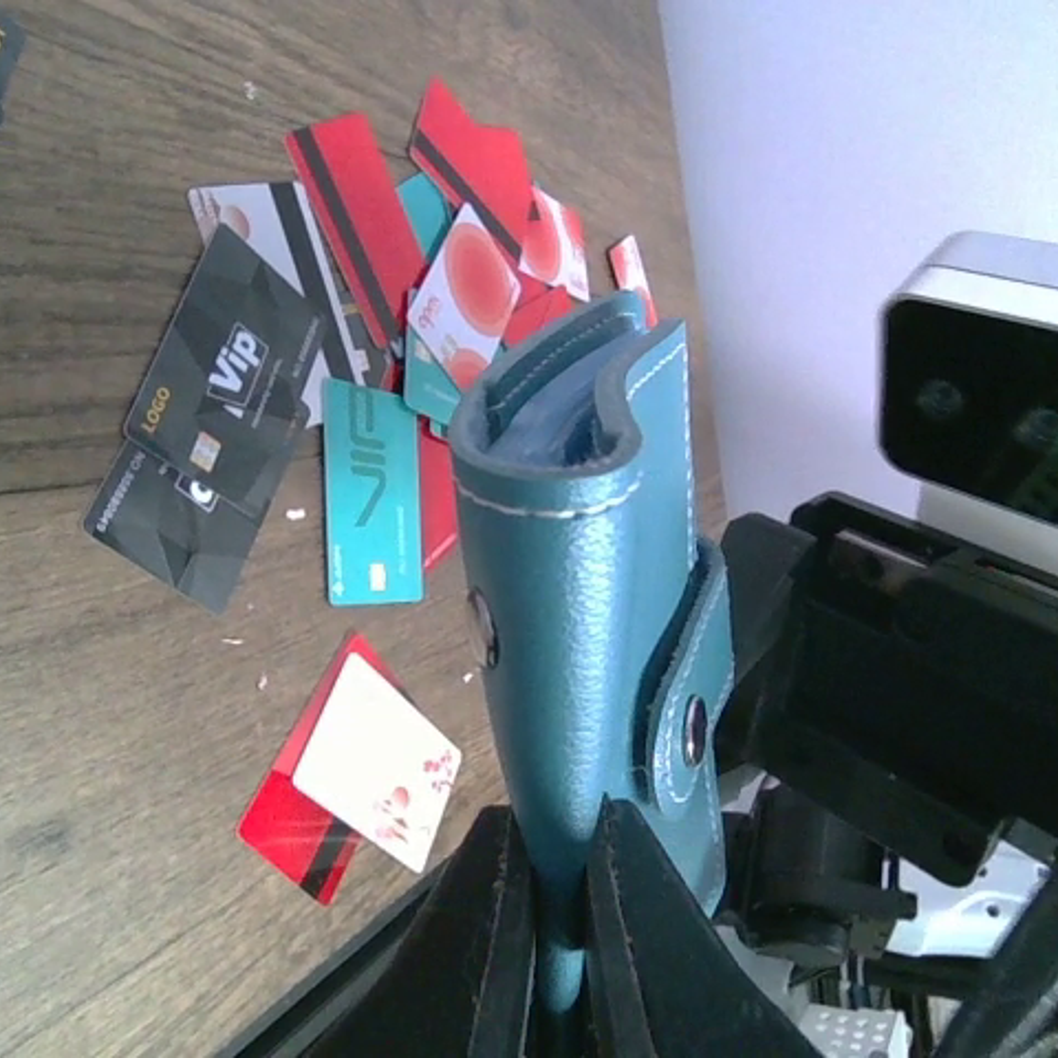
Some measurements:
Is the white card at pixel <380, 770> too wide to fit in a gripper that opens to 2.4 centimeters? Answer: Yep
Tell me: right or left, which way does the red card at pixel <336, 155> have to move to be centred across the width of the photo? Answer: Right
To bring the red card at pixel <336, 155> over to the white card at pixel <380, 770>, does the robot need to move it down or up in the image? Answer: Down
In terms of the image's left and right, which way does the card holder at pixel <600, 605> go to reach the white card at pixel <380, 770>? Answer: Left
